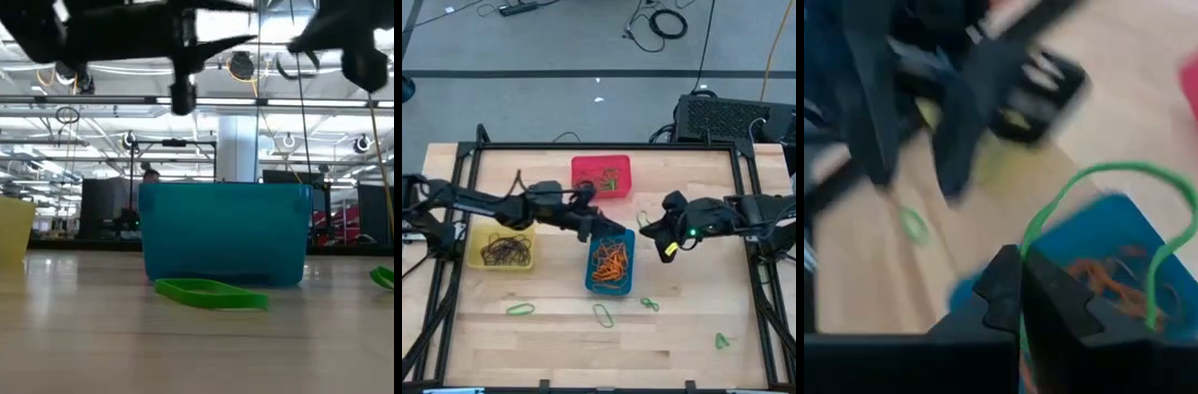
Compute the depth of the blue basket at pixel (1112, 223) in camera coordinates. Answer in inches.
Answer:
approximately 12.7 in
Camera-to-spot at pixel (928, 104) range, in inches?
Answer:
approximately 7.5 in
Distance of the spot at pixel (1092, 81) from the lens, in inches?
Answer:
approximately 19.0 in
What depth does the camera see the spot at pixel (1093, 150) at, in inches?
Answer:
approximately 16.5 in
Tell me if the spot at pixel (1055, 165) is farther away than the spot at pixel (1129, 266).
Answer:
yes
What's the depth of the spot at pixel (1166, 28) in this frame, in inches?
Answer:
approximately 18.3 in
